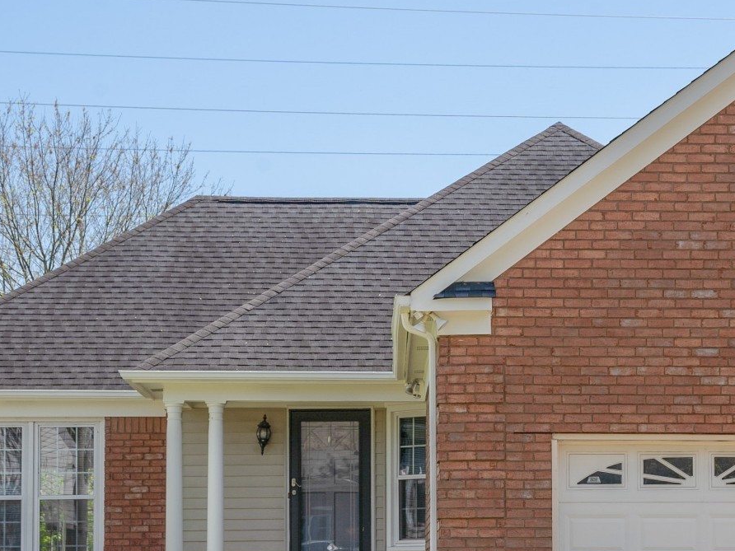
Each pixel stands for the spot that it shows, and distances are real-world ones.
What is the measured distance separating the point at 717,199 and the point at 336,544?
284 inches

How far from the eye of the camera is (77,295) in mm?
21313

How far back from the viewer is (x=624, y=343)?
13.4 meters

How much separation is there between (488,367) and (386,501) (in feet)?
18.1

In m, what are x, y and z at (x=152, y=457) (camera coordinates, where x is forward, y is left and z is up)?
(19.58, 2.52, -2.16)

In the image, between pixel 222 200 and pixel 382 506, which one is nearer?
pixel 382 506

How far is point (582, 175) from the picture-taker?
43.9 feet

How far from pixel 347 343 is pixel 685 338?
18.6 ft

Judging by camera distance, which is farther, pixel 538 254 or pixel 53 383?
pixel 53 383

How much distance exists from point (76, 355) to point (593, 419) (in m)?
8.53

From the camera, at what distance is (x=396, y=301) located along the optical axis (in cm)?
1351

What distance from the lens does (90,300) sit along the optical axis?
21216mm

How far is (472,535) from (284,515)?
19.5 ft

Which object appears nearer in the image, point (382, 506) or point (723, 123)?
point (723, 123)

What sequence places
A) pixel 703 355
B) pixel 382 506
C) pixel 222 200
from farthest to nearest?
pixel 222 200 > pixel 382 506 > pixel 703 355

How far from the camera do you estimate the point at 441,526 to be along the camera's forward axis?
43.3 ft

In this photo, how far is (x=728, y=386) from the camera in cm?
1331

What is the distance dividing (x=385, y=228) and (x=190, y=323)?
2.72 meters

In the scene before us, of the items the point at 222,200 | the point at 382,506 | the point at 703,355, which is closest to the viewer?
the point at 703,355

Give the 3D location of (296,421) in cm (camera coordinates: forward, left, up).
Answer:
(1899, 82, -169)

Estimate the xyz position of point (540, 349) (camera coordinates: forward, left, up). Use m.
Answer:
(13.42, -1.43, -0.61)

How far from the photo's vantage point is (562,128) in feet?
71.3

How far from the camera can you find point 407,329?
13.7 m
